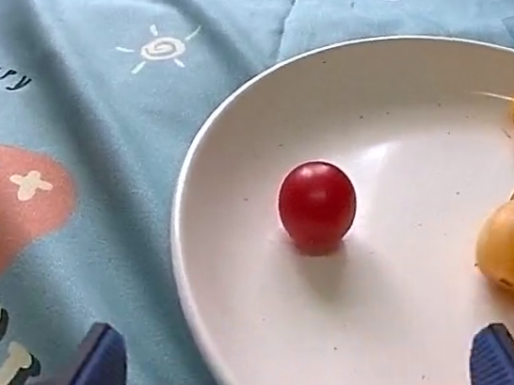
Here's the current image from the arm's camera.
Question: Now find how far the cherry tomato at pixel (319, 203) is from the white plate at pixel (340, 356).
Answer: I get 5.4 centimetres.

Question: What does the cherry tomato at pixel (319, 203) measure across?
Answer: roughly 2.8 centimetres

